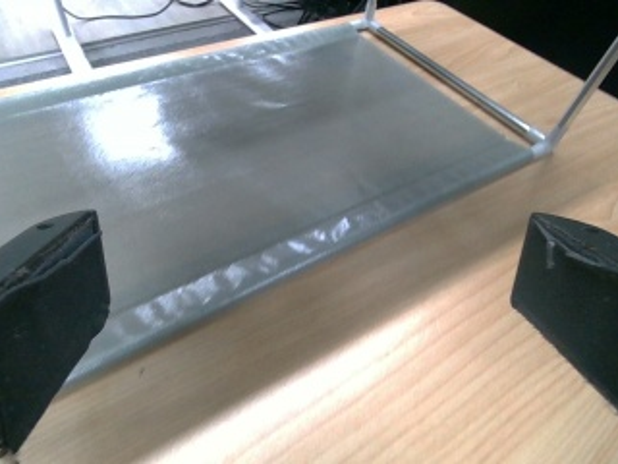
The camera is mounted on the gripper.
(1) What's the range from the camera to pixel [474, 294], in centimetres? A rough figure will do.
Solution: 28 centimetres
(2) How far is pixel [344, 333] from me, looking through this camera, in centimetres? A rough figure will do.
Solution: 25 centimetres
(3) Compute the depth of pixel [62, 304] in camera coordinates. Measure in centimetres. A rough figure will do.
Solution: 7 centimetres
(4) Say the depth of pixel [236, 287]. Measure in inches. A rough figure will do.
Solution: 10 inches
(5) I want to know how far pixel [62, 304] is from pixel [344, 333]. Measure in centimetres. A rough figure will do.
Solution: 20 centimetres
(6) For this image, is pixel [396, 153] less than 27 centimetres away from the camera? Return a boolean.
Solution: false
